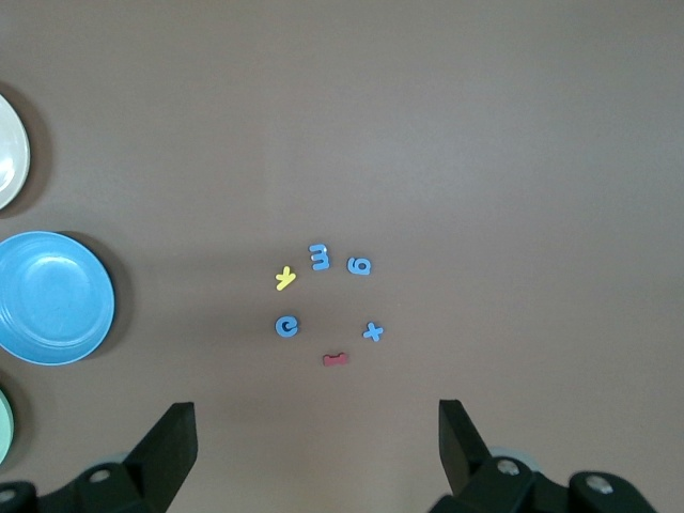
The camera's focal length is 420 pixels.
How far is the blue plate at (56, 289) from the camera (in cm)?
62.4
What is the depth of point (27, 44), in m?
0.567
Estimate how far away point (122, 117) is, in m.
0.579
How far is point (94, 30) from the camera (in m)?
0.564
